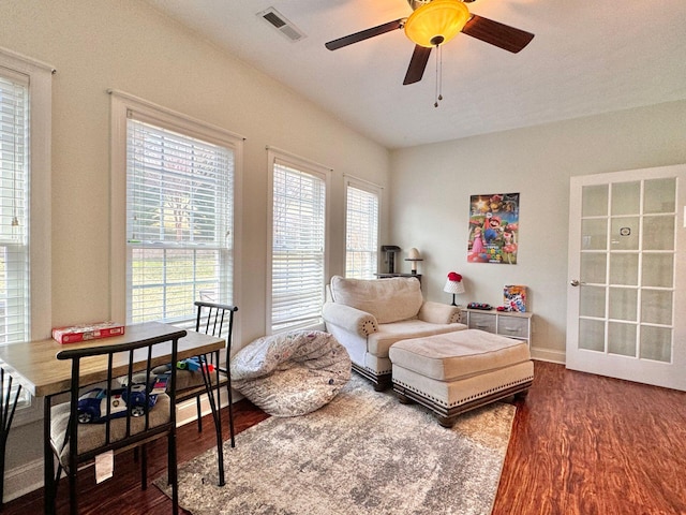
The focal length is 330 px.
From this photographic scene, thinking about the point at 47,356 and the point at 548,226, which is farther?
the point at 548,226

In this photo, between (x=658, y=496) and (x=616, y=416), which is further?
(x=616, y=416)

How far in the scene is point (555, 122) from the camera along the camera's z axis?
3701 millimetres

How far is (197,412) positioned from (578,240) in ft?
12.6

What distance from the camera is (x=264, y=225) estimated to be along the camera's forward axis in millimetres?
2881

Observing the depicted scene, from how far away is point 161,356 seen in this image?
1.39 metres

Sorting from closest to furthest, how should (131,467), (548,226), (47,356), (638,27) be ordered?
(47,356)
(131,467)
(638,27)
(548,226)

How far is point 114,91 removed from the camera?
1904 millimetres

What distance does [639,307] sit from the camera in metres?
3.20

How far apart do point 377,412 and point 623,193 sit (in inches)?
126

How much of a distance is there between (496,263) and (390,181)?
1.86m

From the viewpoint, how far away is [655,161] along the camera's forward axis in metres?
3.25

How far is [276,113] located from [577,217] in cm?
322

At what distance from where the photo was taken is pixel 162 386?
5.30 ft

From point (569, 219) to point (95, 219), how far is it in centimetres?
418

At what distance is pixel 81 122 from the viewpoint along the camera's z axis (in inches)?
71.1

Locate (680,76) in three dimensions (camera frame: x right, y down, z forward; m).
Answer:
(2.78, -1.49, 2.73)

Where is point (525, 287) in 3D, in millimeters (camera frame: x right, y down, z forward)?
(2142, 345, 3879)

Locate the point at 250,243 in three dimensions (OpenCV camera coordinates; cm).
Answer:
(-78, -12, 277)

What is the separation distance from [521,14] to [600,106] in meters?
1.95

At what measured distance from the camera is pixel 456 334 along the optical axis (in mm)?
2896

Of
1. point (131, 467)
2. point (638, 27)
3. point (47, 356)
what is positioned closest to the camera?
point (47, 356)

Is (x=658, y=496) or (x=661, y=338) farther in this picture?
(x=661, y=338)
